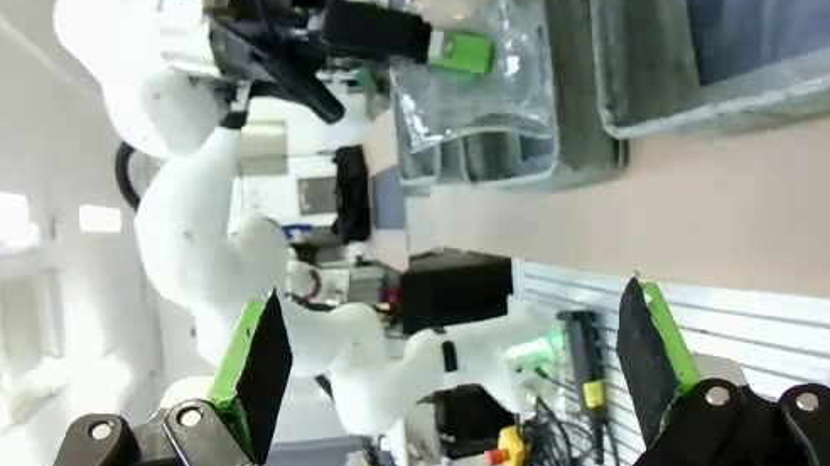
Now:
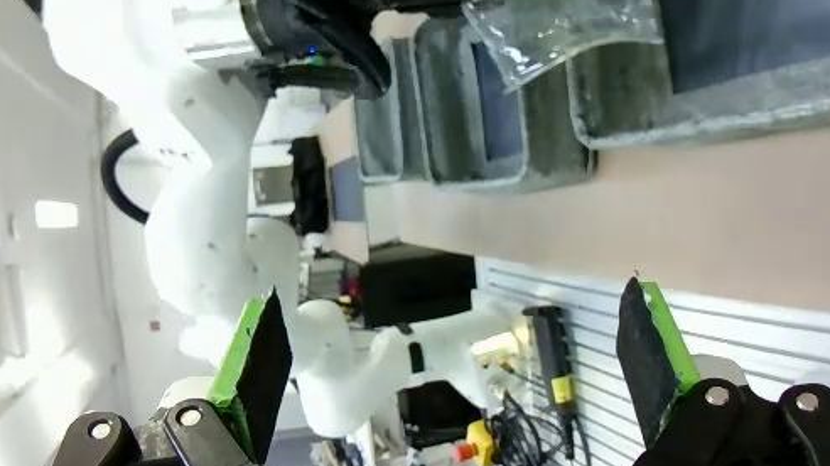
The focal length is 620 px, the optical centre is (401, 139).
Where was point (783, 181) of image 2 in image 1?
[804, 169]
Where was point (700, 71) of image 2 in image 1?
[725, 63]
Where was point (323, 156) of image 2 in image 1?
[366, 164]
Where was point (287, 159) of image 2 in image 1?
[331, 169]
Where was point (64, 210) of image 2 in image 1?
[108, 214]
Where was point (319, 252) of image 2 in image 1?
[360, 260]
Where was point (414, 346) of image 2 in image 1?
[446, 346]
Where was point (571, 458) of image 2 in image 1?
[600, 463]
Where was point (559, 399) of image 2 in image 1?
[590, 403]
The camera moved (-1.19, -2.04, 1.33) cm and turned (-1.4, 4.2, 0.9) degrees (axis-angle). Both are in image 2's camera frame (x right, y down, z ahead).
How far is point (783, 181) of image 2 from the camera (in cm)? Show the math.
Same point in image 1: (804, 169)
Lens distortion: too large to triangulate
Depth ≈ 35.6 cm
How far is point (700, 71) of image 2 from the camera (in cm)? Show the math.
Same point in image 1: (725, 63)
Lens distortion: too large to triangulate
Depth ≈ 42.3 cm
